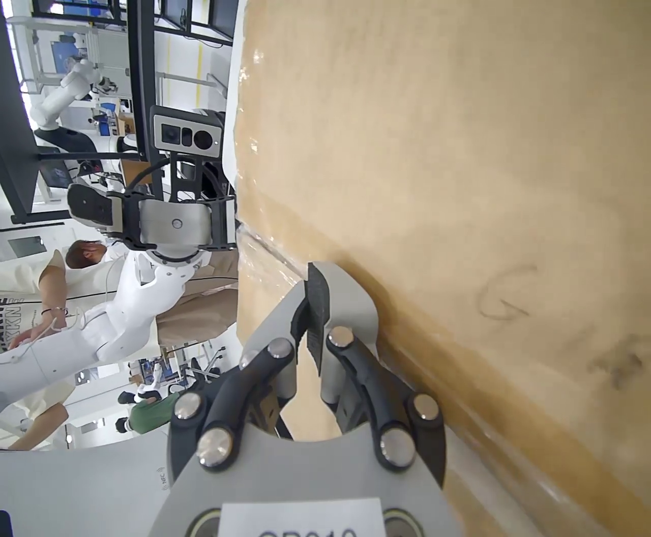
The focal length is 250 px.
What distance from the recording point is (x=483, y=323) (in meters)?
0.079

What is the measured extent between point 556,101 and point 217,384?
120 mm

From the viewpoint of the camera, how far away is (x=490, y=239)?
0.240 feet

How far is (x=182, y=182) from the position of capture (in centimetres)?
25.5

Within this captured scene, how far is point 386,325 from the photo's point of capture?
11.1 centimetres

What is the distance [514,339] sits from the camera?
73mm

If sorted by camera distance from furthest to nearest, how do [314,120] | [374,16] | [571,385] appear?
[314,120] > [374,16] > [571,385]

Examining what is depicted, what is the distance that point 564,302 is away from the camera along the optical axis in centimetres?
6.2

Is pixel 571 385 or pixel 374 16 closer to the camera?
pixel 571 385

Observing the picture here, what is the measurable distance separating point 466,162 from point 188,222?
0.700ft

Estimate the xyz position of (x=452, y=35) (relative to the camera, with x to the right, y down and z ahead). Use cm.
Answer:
(4.1, -7.4, 6.9)

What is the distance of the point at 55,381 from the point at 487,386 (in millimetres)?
626

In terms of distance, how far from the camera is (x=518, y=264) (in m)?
0.069

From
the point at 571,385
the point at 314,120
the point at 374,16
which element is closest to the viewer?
the point at 571,385

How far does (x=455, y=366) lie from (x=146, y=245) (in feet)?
0.752

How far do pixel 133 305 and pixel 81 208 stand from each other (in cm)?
28.1

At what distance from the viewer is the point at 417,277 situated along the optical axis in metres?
0.095

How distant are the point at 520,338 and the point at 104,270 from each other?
0.897 meters

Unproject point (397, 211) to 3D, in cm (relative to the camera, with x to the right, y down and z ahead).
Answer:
(3.1, -2.4, 9.7)

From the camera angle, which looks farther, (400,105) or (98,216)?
(98,216)

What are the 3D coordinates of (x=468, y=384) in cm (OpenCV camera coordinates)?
(5.3, 3.9, 8.6)

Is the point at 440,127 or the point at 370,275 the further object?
the point at 370,275

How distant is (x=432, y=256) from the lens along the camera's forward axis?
0.089m
